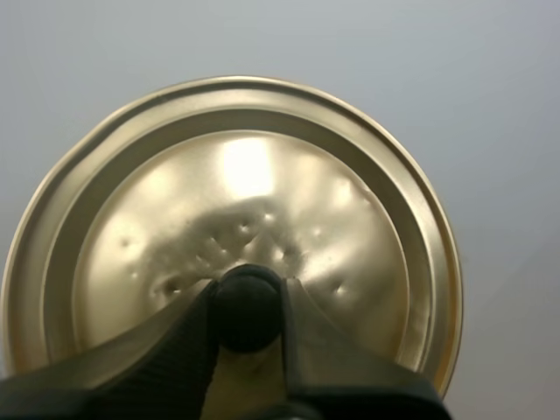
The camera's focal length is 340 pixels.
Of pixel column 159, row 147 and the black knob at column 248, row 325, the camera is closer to the black knob at column 248, row 325.
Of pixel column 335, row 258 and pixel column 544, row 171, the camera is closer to pixel column 335, row 258.
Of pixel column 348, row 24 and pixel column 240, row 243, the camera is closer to pixel column 240, row 243.
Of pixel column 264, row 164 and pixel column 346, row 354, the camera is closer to pixel column 346, row 354.
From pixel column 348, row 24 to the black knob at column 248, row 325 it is 29.1 cm.
